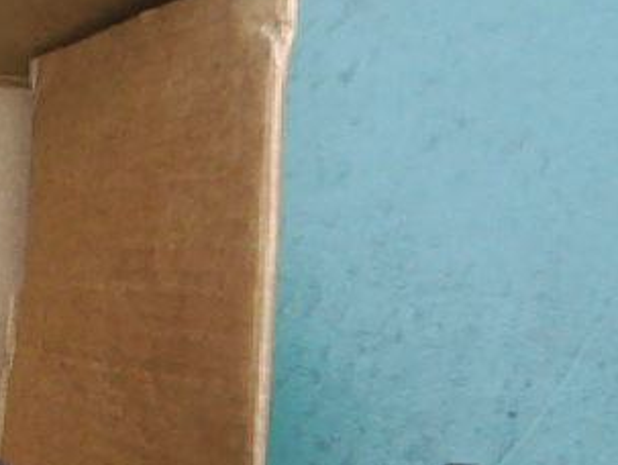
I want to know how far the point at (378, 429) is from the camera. 274 millimeters, roughly.
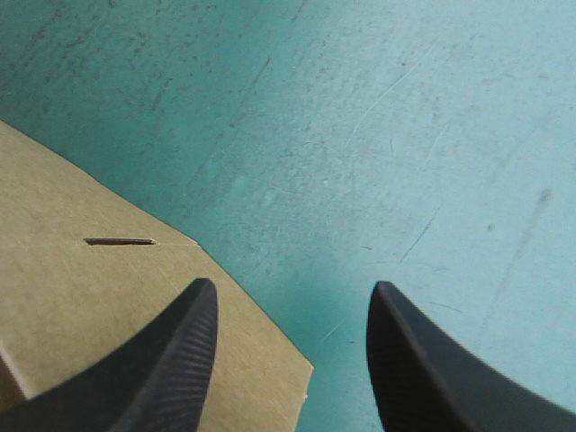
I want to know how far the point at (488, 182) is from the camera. 274 millimeters, roughly.
